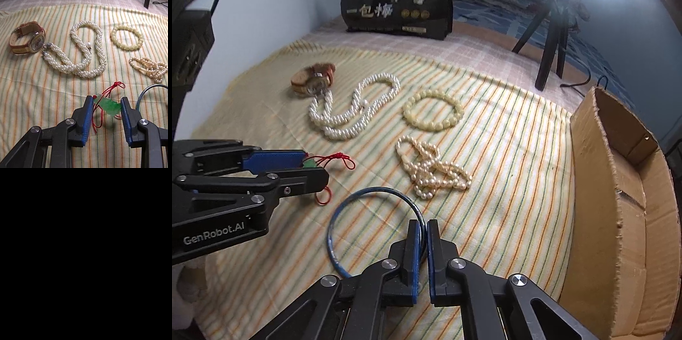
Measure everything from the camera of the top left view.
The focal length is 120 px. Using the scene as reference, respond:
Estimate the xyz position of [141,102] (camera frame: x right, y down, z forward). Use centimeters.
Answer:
(7.3, 2.5, 13.7)

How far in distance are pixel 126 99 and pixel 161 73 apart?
0.098 m

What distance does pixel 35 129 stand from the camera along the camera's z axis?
0.073 meters

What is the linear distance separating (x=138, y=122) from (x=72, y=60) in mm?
118

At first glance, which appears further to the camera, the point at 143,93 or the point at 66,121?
the point at 143,93

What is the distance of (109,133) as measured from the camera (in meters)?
0.123

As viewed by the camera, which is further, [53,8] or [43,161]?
[53,8]

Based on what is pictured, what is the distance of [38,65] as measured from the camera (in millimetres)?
151

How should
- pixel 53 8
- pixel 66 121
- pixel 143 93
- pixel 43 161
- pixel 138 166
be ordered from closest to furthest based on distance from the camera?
1. pixel 43 161
2. pixel 66 121
3. pixel 138 166
4. pixel 143 93
5. pixel 53 8

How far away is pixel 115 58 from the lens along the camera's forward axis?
0.163m

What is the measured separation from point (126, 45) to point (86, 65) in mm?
76

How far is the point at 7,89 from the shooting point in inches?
5.28

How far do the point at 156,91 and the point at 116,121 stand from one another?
7.5 cm

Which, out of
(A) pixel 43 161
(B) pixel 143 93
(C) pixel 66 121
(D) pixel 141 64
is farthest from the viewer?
(D) pixel 141 64

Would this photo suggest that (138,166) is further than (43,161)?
Yes

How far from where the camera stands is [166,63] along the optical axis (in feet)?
0.535

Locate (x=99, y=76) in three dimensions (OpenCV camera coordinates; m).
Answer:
(0.020, -0.009, 0.151)

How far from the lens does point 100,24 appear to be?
0.190m

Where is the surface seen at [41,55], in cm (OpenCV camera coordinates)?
(-6.3, -4.0, 15.9)

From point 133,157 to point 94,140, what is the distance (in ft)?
0.175

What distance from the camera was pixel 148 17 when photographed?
0.698 ft

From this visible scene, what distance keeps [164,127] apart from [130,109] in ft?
0.281

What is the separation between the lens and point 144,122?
72 mm
